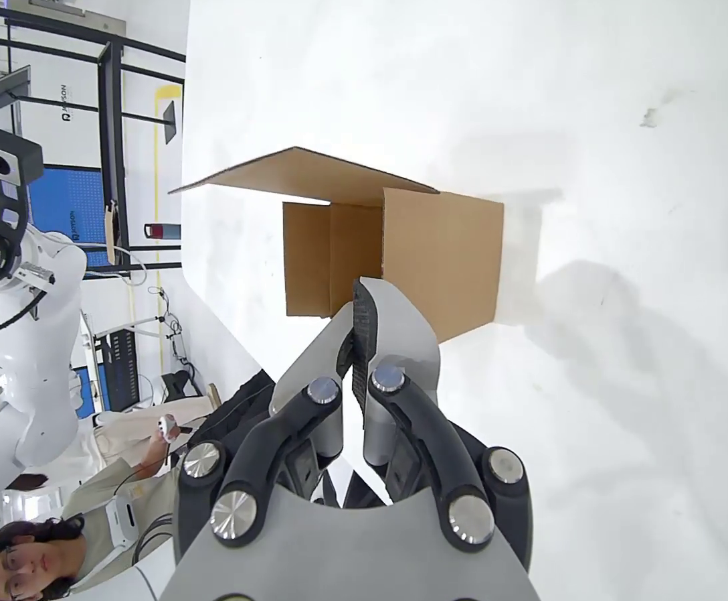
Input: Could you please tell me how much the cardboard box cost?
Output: I'm afraid the photo can't show what the box cost.
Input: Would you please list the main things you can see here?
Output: I can see a gripper, an open cardboard box, a white surface, part of a white robot arm, a black frame, a keyboard and a person wearing glasses.
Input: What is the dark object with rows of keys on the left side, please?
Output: A keyboard
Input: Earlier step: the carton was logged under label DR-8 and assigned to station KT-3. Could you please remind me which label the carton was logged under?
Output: The carton was logged under label DR-8.
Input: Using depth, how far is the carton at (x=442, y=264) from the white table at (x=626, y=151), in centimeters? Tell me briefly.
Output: approx 11.2 centimeters
